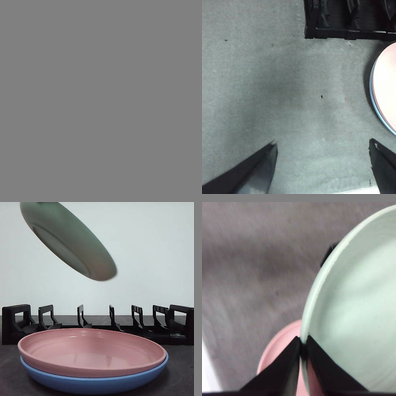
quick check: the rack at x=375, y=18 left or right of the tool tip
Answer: Pretty sure it's right.
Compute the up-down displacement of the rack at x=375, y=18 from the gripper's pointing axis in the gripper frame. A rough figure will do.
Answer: Nudge it 91 millimeters up.
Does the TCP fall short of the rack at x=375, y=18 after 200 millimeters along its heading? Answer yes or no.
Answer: yes
